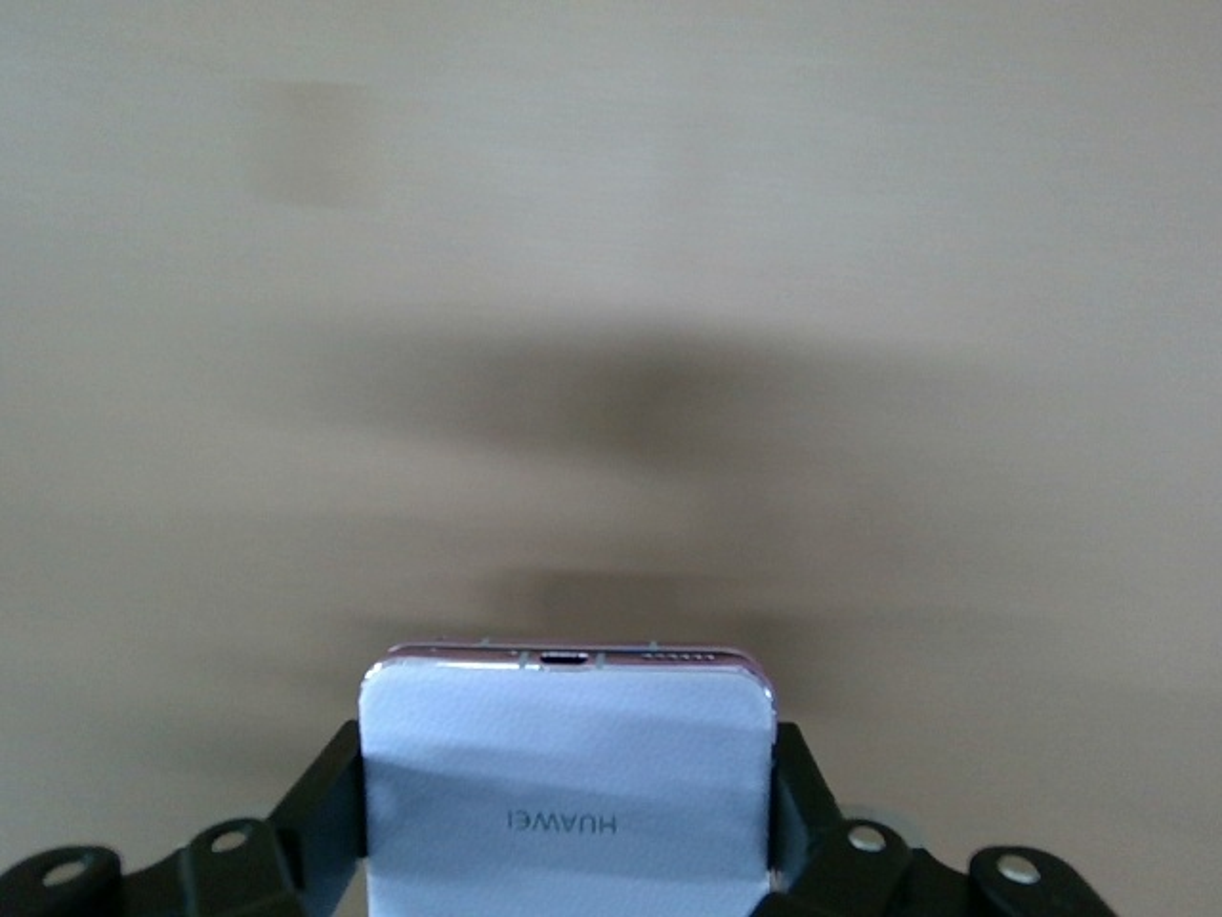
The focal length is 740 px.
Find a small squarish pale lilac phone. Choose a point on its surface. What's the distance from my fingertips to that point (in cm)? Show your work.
Where the fingertips would meet: pixel (570, 746), depth ≈ 16.4 cm
Small squarish pale lilac phone: pixel (545, 782), depth ≈ 12.8 cm
Ahead = object depth − fingertip depth = 12.8 − 16.4 = -3.6 cm
Right of the fingertips ≈ -0.2 cm
Down from the fingertips ≈ -0.8 cm
Total distance = √(ahead² + right² + down²) = √((-3.6)² + (-0.2)² + (-0.8)²) = 3.7 cm
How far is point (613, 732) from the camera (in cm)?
12.6
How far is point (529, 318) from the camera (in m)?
0.20
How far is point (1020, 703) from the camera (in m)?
0.21
